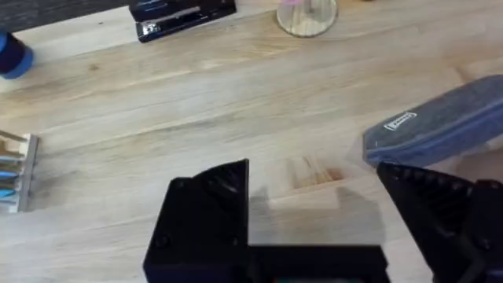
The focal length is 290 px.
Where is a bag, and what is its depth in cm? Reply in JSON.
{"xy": [440, 125], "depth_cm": 32.7}
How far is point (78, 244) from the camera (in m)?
0.431
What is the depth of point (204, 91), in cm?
48.0
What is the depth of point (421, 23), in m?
0.469
